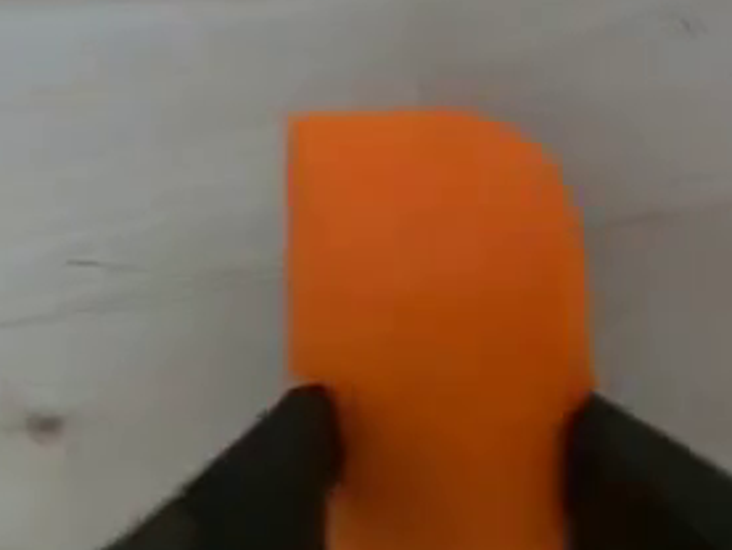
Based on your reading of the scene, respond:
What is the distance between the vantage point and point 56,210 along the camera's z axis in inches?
3.69

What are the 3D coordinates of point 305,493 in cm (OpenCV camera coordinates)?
(-0.6, 2.0, 8.0)

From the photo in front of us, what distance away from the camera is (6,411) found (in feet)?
0.323

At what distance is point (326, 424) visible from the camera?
3.63 inches

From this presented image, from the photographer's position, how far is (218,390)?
0.096m

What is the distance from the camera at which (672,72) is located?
0.086m

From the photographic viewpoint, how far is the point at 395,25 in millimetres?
87

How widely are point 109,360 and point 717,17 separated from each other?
2.90 inches

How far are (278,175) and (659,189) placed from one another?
4.0cm

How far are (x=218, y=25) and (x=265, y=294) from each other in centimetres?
2.9

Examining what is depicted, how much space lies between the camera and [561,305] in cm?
9.4

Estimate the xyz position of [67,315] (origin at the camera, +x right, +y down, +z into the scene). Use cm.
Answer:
(-3.4, 0.5, 9.6)

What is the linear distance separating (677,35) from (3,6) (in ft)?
0.230

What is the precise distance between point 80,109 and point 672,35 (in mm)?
62

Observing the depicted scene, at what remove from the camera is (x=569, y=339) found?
9.5cm

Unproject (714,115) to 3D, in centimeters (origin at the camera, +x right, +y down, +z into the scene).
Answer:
(3.5, -1.6, 8.6)

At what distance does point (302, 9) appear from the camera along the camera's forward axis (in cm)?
8.8
